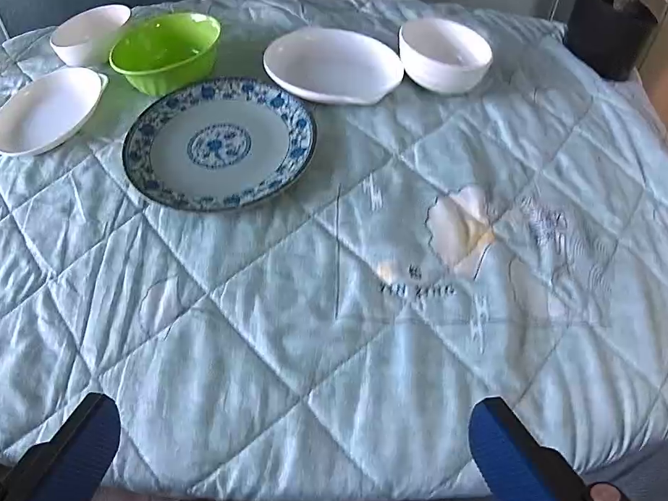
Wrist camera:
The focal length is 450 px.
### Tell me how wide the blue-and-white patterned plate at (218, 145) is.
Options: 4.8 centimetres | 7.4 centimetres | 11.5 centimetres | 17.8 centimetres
17.8 centimetres

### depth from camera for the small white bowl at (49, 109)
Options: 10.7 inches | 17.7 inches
17.7 inches

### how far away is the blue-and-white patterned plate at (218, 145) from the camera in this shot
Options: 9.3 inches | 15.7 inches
15.7 inches

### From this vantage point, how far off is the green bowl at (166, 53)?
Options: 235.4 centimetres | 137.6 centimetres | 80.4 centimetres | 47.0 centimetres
47.0 centimetres

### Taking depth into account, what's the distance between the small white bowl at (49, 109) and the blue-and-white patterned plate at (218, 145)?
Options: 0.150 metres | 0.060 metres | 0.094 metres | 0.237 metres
0.237 metres

